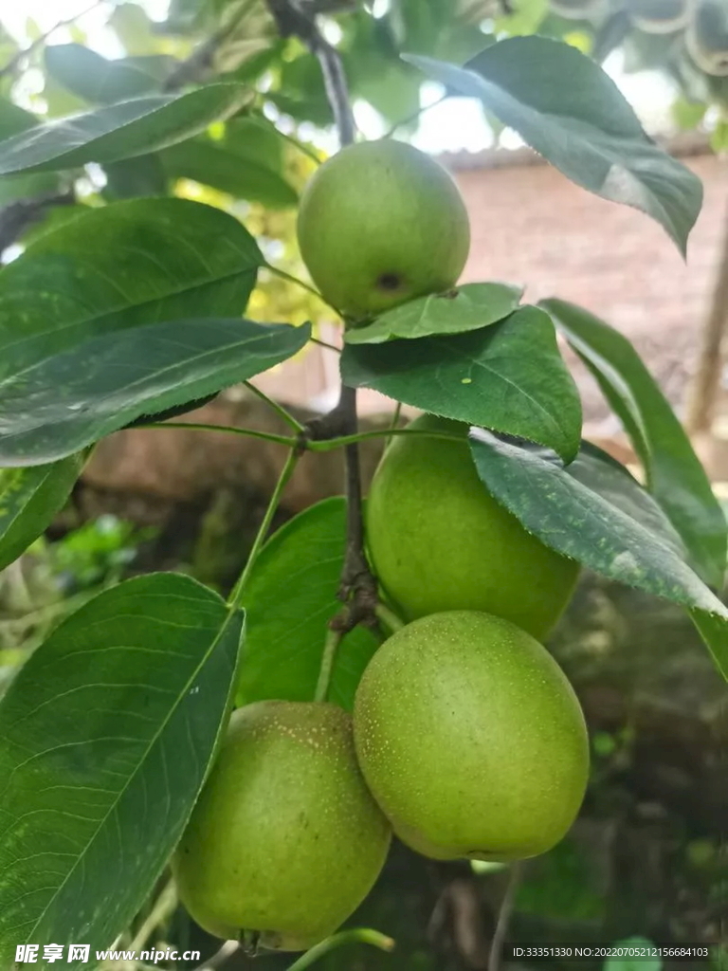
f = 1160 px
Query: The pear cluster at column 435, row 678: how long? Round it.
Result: 7 inches.
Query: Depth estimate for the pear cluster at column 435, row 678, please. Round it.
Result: 11 inches.
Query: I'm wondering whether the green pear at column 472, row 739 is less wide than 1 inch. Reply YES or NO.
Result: NO.
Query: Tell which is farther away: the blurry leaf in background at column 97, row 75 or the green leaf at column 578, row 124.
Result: The blurry leaf in background.
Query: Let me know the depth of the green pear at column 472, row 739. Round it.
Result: 10 inches.
